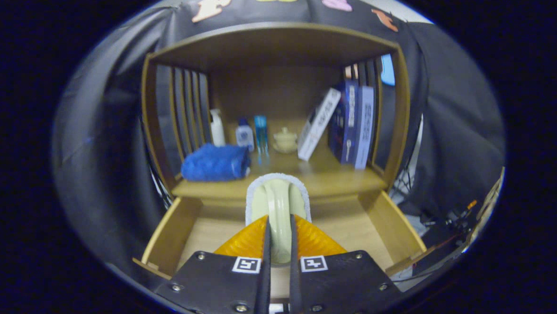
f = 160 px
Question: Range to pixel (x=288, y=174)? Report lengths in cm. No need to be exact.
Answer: Looks like 40cm.

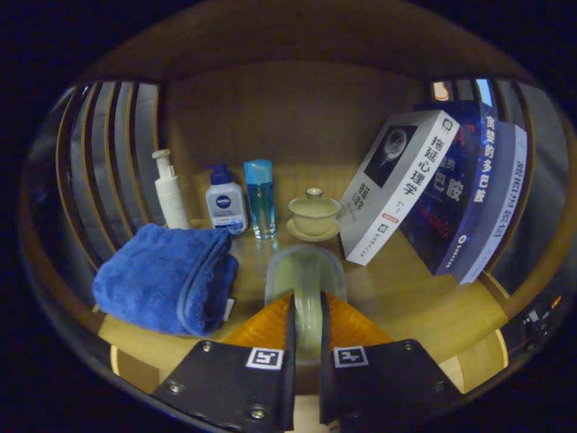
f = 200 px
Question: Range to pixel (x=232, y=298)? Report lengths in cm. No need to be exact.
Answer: Looks like 21cm.

